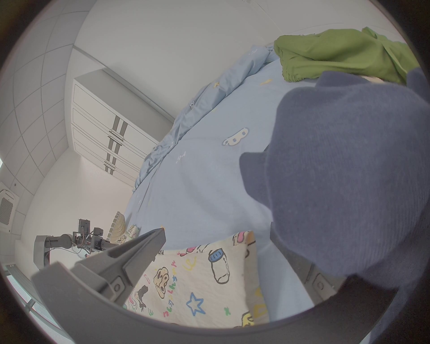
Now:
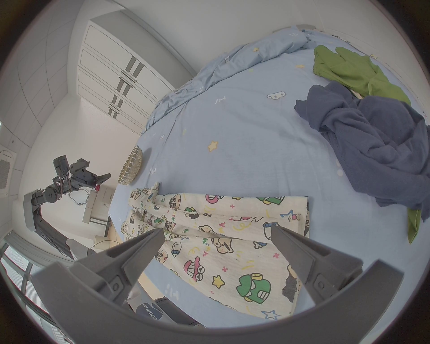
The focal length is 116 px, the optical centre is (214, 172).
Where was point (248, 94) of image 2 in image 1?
[205, 145]
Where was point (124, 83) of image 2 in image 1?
[114, 142]
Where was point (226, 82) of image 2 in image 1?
[191, 132]
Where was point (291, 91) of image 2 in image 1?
[254, 124]
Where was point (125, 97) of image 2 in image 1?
[117, 155]
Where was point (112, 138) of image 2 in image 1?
[110, 194]
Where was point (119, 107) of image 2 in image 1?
[114, 164]
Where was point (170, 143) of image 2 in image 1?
[140, 214]
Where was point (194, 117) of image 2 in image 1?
[160, 181]
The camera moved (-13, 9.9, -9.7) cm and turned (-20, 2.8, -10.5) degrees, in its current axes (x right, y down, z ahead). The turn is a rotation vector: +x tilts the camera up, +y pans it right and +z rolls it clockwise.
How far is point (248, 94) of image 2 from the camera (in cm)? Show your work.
Same point in image 1: (205, 145)
Lens distortion: too large to triangulate
Depth: about 33.7 cm
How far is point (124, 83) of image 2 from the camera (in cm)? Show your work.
Same point in image 1: (114, 142)
Lens distortion: too large to triangulate
Depth: about 104.2 cm
